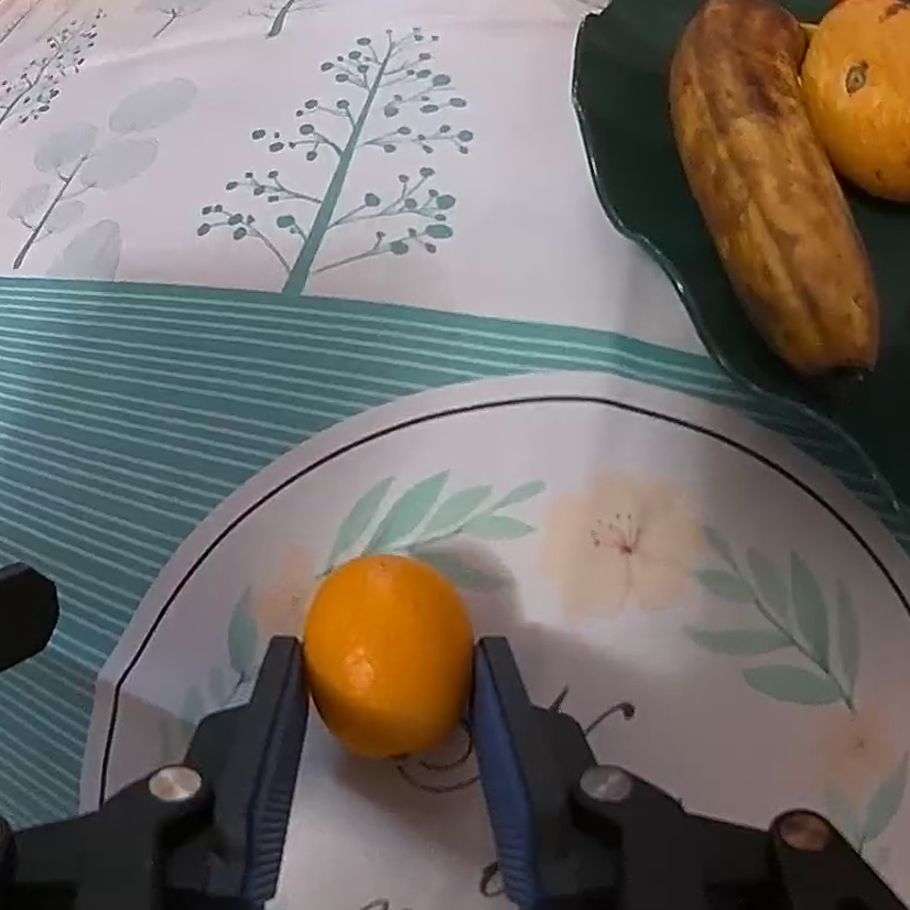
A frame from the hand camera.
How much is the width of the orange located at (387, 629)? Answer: 2.8 cm
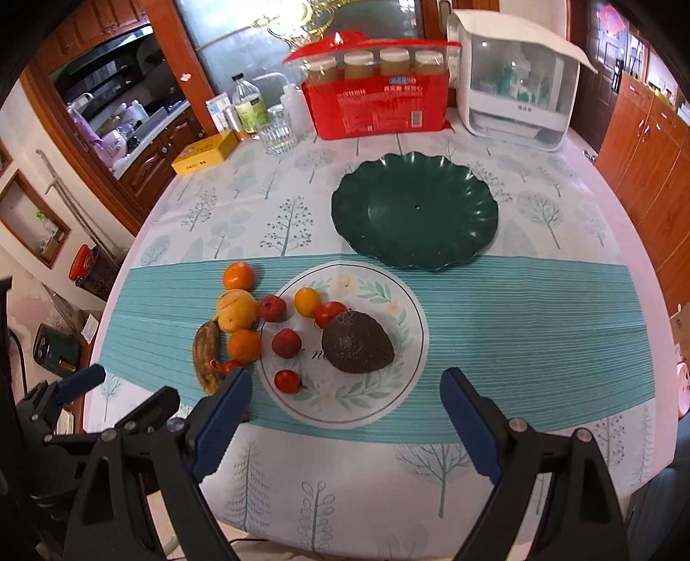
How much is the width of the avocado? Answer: 6.2 cm
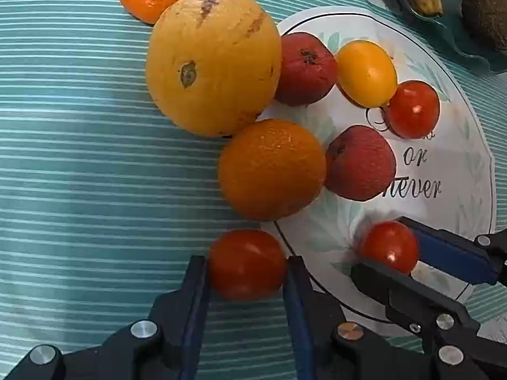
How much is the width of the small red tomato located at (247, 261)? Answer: 2.7 cm
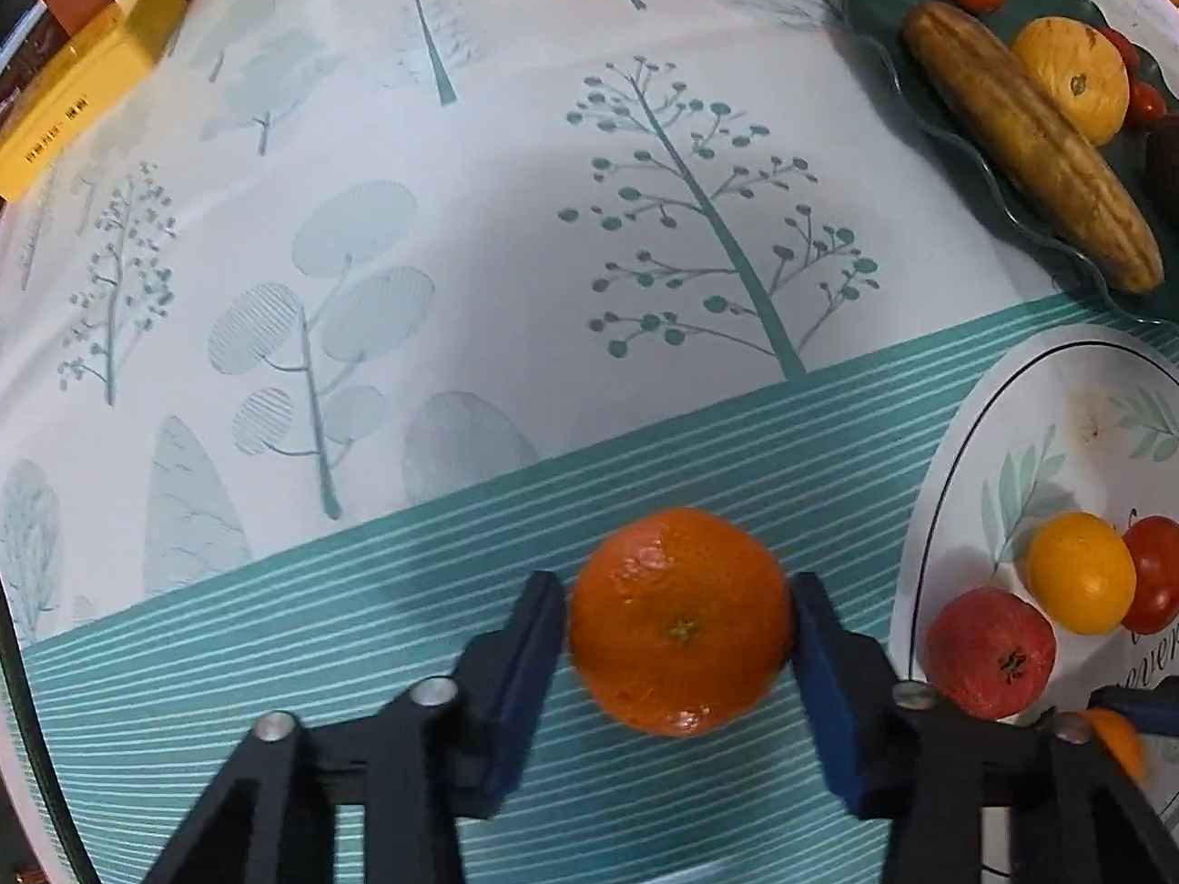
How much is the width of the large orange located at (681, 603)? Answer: 4.3 cm
